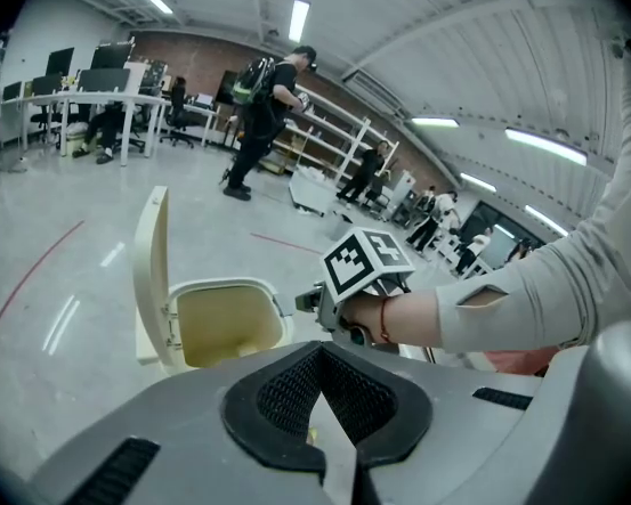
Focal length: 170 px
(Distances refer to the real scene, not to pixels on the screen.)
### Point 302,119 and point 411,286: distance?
The direct distance between point 302,119 and point 411,286 works out to 397.9 cm.

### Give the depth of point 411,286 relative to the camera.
From where the picture was taken, point 411,286 is about 185.4 cm away.

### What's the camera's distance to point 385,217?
Along the camera's viewing axis, point 385,217 is 463.0 cm out.

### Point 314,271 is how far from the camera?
The range from the camera to point 314,271 is 123.1 cm.

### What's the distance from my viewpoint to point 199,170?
Point 199,170 lies at roughly 180.9 cm from the camera.

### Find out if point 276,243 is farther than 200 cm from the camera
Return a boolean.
false

